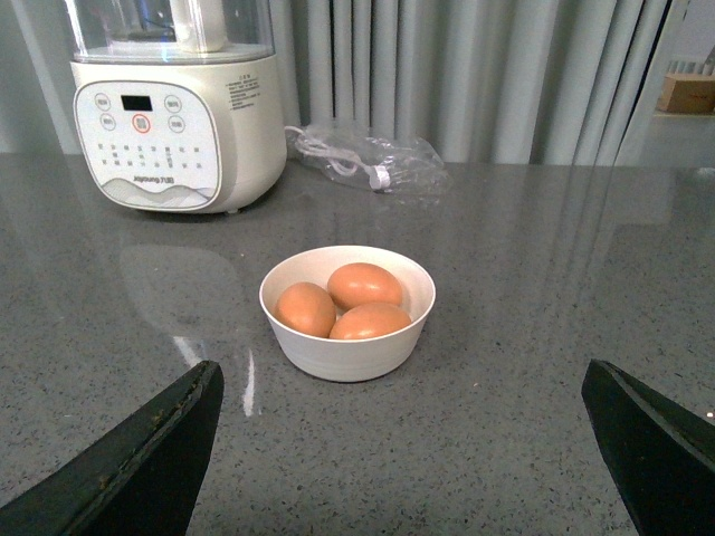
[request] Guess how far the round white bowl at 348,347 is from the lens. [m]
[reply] 0.257 m
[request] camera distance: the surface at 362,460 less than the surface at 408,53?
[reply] Yes
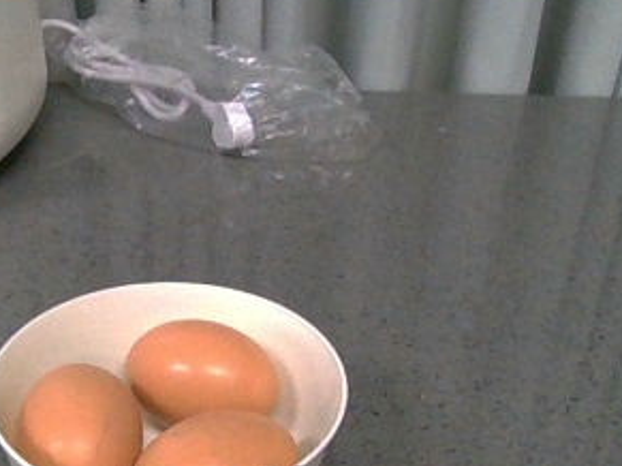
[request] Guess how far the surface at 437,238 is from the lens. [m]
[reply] 0.481 m
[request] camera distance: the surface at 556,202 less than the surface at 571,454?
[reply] No
